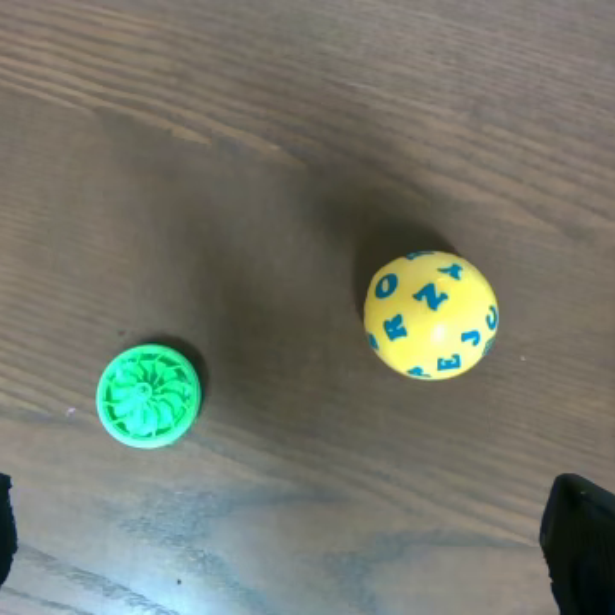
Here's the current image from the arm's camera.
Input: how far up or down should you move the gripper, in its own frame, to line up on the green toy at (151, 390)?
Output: 3.4in down
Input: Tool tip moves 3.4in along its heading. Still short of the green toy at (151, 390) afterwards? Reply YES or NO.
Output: YES
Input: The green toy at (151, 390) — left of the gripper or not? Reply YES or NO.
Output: YES
